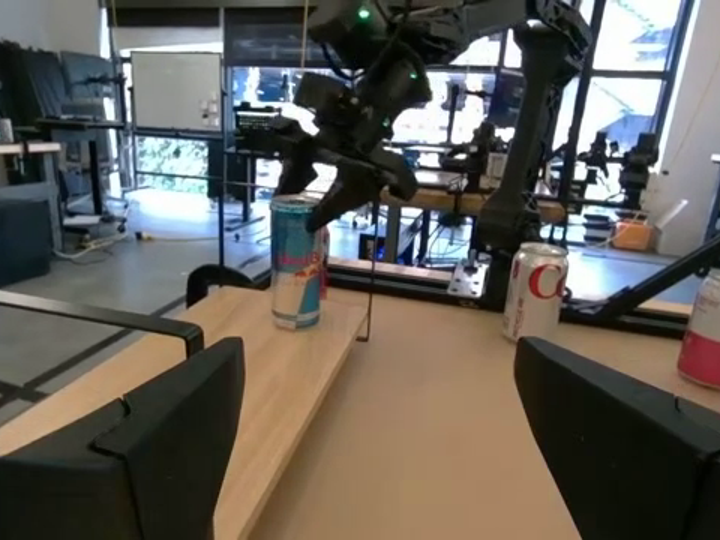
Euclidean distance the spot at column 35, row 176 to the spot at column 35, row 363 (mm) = 1175
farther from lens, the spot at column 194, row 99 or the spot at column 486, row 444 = spot at column 194, row 99
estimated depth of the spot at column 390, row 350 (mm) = 595
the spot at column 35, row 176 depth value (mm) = 2401
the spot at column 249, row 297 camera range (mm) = 591
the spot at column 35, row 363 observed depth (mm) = 1712
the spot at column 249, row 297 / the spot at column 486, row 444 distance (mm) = 316
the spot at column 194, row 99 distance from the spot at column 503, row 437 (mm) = 3350
